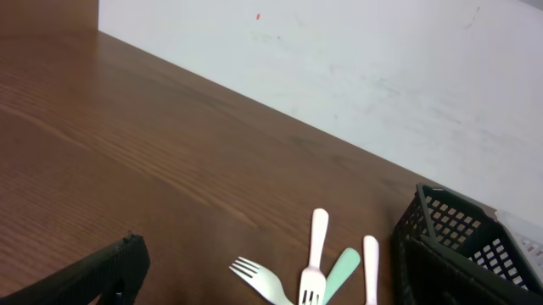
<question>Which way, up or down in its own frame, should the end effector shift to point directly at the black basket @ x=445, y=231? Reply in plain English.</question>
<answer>To aim directly at the black basket @ x=445, y=231, the end effector must shift, in its own frame, down.</answer>
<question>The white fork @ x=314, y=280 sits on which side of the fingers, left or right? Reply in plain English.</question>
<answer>To reach the white fork @ x=314, y=280, the hand has to go right.</answer>
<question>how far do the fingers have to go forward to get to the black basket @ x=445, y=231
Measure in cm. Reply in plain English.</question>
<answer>The remaining forward travel before the fingers are even with the black basket @ x=445, y=231 is 23.2 cm.</answer>
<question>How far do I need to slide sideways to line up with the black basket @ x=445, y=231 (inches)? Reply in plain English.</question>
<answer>I need to move sideways to line up with the black basket @ x=445, y=231, and the move is 9.7 in right.</answer>
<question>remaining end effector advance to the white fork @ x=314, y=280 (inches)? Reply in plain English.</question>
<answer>Along the gripper's pointing direction, the white fork @ x=314, y=280 lies ahead of the fingertips by 5.4 in.</answer>
